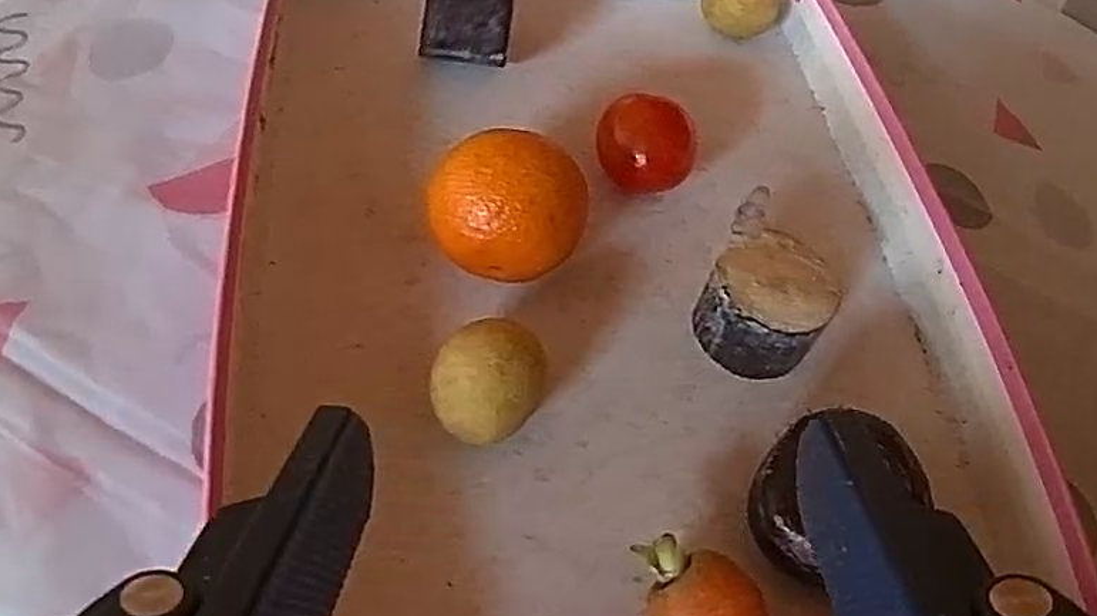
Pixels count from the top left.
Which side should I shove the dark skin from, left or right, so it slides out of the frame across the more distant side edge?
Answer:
right
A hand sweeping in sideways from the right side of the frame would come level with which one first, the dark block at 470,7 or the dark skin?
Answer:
the dark skin
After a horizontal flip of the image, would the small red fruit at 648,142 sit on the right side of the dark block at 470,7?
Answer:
no
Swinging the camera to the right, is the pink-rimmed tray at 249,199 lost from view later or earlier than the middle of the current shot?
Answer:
earlier
